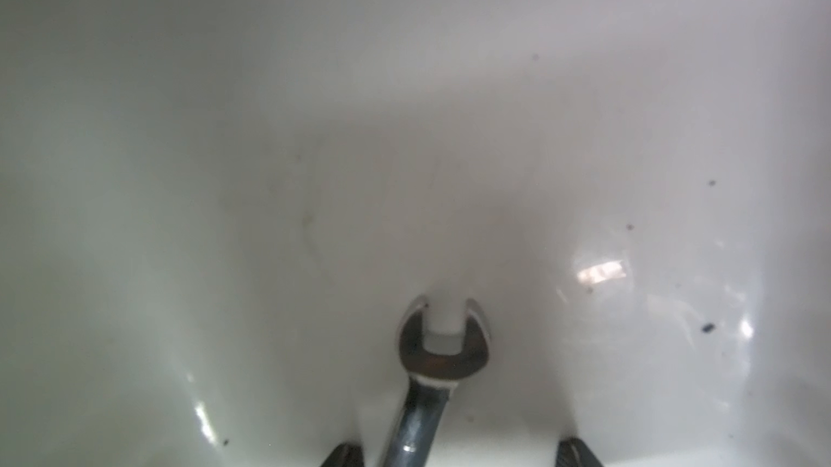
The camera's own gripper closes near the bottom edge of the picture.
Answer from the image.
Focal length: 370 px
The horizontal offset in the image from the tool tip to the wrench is 0.5 centimeters to the left.
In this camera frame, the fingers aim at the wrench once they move up.
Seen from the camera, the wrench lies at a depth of 7.9 centimeters.
